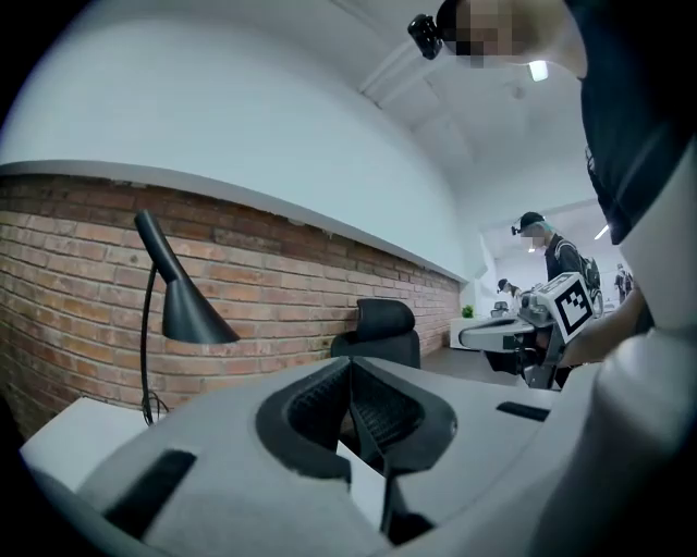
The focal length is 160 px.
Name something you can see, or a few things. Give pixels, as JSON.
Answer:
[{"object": "ceiling light", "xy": [537, 71]}]

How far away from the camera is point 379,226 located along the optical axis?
28.63 inches

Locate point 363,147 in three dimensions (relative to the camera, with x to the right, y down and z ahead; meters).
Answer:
(0.076, -0.719, 0.751)

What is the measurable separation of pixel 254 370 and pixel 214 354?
0.137 m

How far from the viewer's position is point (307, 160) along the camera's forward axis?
20.69 inches

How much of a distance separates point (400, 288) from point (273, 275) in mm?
740

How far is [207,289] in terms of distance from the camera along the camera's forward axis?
0.406 metres

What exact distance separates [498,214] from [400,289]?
1.795 metres

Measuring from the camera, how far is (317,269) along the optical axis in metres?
0.658

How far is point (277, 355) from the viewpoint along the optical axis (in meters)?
0.510

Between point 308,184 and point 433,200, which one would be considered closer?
point 308,184

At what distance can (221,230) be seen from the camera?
1.462 feet

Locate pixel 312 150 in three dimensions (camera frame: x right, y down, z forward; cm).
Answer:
(-14.5, -50.7, 54.1)

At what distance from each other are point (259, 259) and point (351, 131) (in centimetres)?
82.4

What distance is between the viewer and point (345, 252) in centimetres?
76.1

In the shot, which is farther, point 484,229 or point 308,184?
point 484,229

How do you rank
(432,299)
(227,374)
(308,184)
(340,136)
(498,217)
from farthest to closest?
(498,217), (432,299), (340,136), (308,184), (227,374)

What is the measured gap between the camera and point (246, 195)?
416 mm
